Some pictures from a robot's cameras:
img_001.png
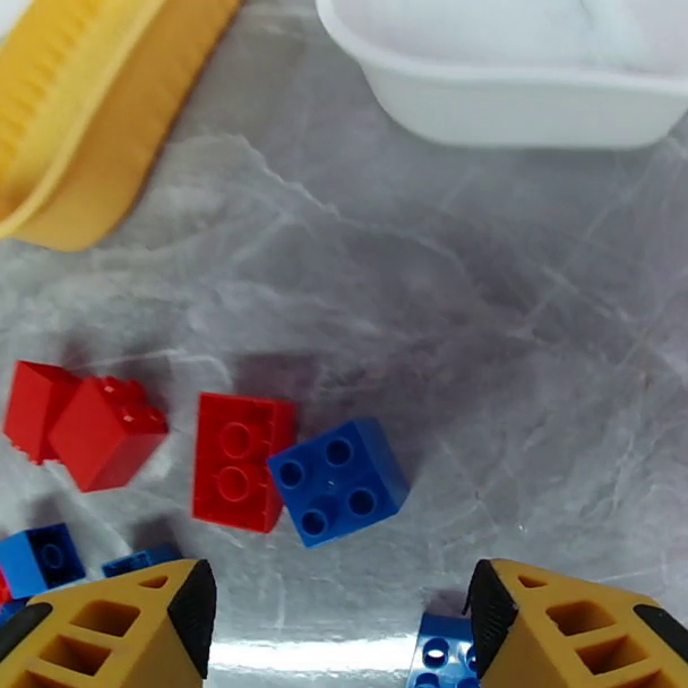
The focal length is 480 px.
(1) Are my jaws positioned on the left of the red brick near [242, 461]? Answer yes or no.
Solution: no
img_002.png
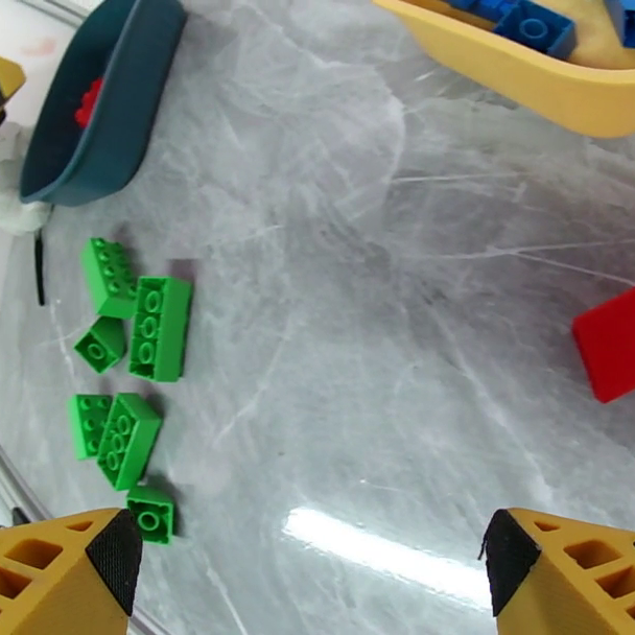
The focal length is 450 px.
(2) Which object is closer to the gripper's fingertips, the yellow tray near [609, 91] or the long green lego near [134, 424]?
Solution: the yellow tray
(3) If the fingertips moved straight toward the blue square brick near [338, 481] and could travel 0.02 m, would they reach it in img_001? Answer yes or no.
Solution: no
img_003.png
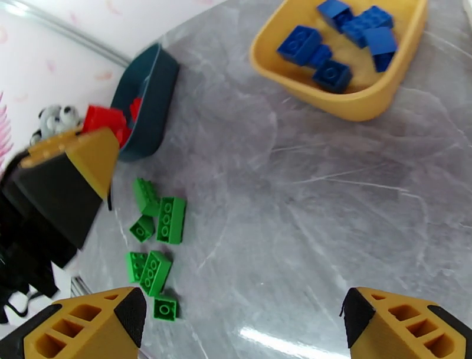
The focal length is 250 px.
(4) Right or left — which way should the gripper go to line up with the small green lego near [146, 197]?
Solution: left
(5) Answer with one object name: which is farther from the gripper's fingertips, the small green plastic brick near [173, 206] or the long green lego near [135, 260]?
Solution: the long green lego
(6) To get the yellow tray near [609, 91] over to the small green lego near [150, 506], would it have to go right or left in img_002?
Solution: left
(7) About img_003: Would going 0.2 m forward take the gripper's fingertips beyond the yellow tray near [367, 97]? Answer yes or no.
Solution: yes
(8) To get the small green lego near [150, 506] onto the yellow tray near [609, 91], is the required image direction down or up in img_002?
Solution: up
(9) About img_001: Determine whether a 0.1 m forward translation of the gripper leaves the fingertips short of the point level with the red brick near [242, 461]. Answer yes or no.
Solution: no
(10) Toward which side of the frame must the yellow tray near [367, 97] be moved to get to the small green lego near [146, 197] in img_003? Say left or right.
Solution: left
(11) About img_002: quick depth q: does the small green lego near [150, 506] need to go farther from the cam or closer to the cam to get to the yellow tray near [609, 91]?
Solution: closer
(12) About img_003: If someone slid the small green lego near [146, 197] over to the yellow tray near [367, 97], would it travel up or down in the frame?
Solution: up
